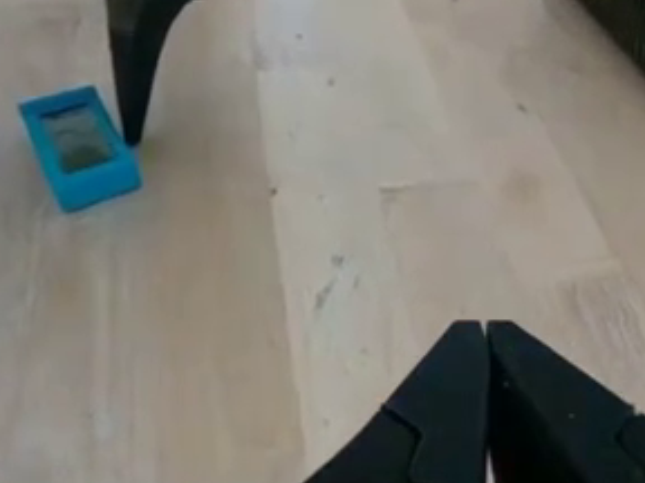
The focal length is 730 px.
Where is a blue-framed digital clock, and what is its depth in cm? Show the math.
Position in the image: (81, 150)
Edge pixels: (39, 160), (117, 132)
Size in the image = sqrt((117 - 39)^2 + (160 - 132)^2) = 83 px
Actual size: about 3.4 cm
Depth = focal length * actual size / size in the image = 730 * 3.4 / 83 = 29.9 cm
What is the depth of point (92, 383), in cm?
25.4
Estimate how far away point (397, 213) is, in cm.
32.3
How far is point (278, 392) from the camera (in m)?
0.258
